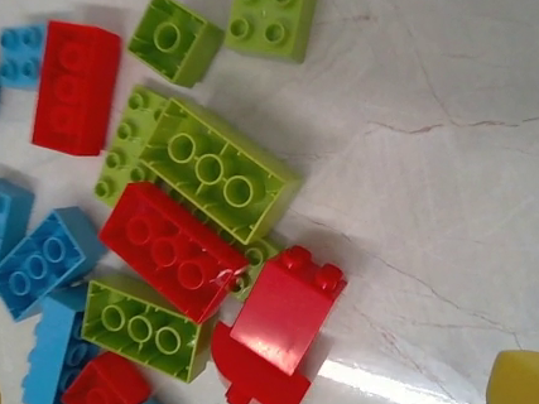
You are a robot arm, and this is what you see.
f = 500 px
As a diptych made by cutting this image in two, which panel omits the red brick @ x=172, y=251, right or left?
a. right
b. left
a
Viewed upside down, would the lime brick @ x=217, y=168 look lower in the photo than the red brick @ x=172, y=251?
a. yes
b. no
a
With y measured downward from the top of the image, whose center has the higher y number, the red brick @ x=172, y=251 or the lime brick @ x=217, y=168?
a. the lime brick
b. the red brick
b
